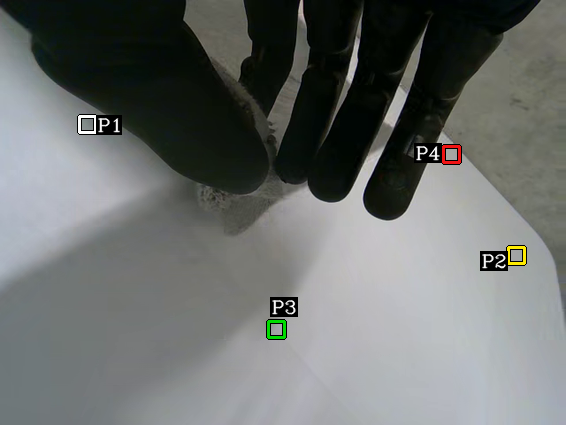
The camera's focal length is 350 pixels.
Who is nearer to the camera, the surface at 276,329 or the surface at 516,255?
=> surface at 276,329
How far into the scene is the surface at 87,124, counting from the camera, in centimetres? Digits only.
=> 19.5
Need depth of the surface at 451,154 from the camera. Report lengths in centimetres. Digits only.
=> 56.3
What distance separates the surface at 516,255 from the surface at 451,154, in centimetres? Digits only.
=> 18.2
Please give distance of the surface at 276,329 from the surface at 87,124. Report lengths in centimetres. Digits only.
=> 15.6
